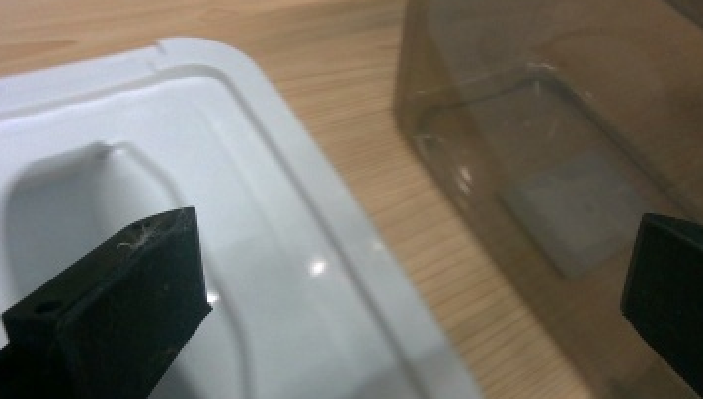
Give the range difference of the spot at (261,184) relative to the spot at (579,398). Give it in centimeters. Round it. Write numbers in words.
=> Four centimetres
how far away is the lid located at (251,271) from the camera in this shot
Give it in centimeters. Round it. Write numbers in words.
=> Seventeen centimetres
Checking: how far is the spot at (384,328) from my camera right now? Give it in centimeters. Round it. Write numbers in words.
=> Sixteen centimetres
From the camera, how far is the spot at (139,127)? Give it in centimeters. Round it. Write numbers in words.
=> Twenty centimetres
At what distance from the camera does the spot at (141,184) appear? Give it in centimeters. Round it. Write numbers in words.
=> Eighteen centimetres
